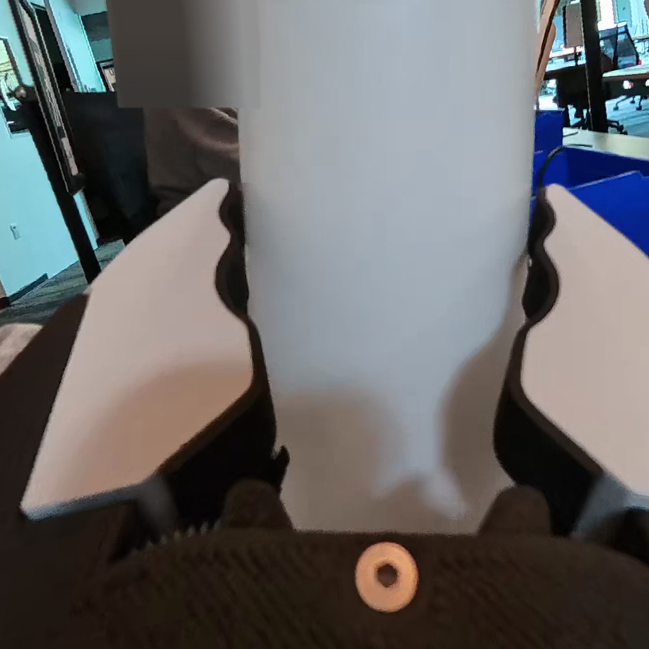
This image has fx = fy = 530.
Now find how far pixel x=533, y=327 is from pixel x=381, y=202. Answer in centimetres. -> 3.7
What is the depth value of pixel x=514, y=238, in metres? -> 0.112
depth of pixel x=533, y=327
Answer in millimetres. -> 83
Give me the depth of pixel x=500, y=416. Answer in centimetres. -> 8.1
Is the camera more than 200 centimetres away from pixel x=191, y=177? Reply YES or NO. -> NO.
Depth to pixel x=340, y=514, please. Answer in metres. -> 0.137
